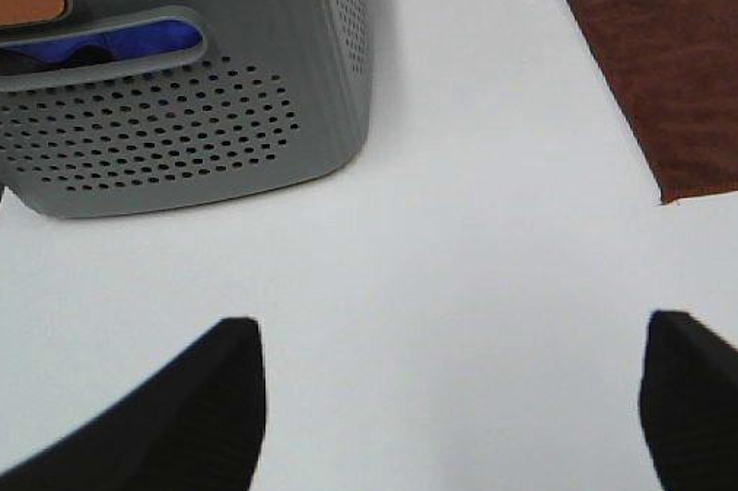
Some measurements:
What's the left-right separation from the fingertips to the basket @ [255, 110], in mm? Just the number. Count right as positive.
-107
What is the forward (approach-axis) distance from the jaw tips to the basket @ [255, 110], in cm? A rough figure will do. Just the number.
30
